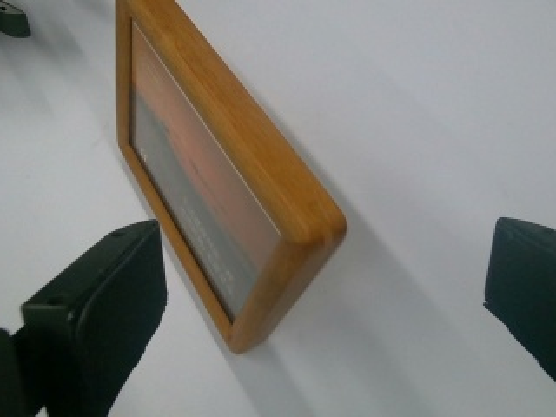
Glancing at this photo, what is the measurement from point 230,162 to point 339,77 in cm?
17.5

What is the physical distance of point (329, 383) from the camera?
0.676 ft

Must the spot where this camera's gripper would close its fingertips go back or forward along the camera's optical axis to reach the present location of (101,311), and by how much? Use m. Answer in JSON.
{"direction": "back", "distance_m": 0.045}

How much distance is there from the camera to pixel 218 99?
145 mm

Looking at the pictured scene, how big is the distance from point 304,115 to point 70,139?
175 mm

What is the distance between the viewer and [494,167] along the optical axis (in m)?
0.251

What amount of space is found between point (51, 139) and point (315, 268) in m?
0.245

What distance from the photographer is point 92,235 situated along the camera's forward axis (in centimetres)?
25.2

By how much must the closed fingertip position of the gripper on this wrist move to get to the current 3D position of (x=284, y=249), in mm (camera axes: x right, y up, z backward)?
(-11, -6, -18)

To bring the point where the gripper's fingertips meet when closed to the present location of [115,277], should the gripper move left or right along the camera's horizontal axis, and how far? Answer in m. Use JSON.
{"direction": "left", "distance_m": 0.043}

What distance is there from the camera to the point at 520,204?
23.9cm

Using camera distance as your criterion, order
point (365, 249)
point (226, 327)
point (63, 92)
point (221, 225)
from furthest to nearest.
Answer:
1. point (63, 92)
2. point (365, 249)
3. point (226, 327)
4. point (221, 225)

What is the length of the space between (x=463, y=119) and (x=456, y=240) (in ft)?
0.309

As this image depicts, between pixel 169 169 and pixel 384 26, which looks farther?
pixel 384 26

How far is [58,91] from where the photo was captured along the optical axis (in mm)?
304

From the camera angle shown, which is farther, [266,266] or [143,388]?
[143,388]

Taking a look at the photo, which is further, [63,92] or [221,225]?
[63,92]

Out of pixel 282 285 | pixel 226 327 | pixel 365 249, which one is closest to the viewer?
pixel 282 285

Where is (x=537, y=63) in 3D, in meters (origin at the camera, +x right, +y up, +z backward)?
(0.201, 0.112, -0.283)

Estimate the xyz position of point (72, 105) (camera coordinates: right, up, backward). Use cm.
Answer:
(-16.0, 8.0, -29.7)

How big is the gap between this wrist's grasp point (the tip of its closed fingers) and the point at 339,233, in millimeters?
17

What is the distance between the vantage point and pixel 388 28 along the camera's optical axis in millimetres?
307

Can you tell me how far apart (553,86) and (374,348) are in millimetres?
237

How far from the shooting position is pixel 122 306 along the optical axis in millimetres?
74

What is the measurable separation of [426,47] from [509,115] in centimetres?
8.4

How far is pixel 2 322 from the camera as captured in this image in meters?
0.233

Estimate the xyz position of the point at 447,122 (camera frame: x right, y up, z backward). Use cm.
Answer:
(12.2, 6.2, -26.7)
